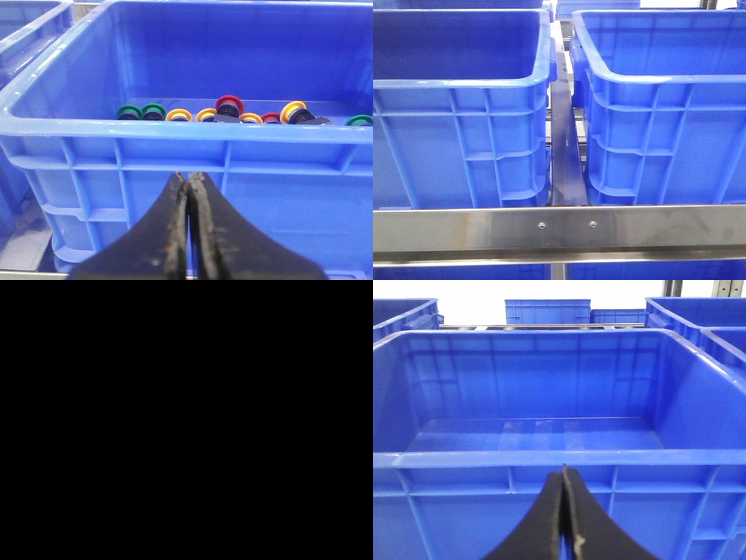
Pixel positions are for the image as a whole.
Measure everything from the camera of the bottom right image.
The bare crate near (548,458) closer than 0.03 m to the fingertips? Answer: No.
